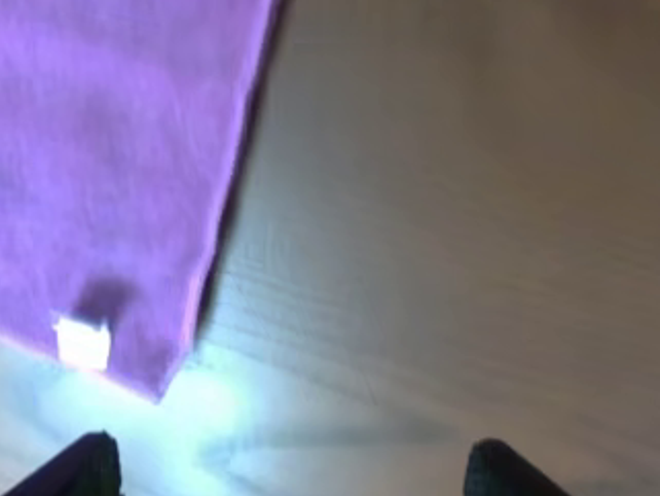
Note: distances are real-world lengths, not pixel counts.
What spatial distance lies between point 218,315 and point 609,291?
0.521 ft

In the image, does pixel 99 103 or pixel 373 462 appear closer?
pixel 99 103

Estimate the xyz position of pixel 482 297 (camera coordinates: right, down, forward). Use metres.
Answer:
(0.061, 0.020, 0.274)

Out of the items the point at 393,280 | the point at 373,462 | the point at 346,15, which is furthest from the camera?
the point at 373,462

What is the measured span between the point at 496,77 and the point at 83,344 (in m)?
0.207

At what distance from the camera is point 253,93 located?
0.258 meters

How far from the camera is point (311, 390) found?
0.291 m

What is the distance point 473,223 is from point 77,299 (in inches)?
6.78

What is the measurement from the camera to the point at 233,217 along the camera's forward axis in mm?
273

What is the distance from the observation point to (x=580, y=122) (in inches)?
9.94

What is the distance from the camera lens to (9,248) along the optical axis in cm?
28.3

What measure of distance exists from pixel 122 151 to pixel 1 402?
0.138 metres

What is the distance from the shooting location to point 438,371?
0.284 m

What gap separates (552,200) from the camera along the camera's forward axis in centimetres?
26.1

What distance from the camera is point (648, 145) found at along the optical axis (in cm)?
25.3

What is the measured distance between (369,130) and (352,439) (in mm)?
135

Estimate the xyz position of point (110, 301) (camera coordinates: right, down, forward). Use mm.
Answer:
(-96, 23, 287)

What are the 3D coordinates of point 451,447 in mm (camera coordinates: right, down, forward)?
(52, 87, 293)

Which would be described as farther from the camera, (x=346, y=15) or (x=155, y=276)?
(x=155, y=276)

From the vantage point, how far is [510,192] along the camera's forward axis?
0.857 feet

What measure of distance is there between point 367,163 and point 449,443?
0.127 meters

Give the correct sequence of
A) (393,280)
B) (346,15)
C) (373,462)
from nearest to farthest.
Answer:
1. (346,15)
2. (393,280)
3. (373,462)

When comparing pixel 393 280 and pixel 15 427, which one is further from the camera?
pixel 15 427
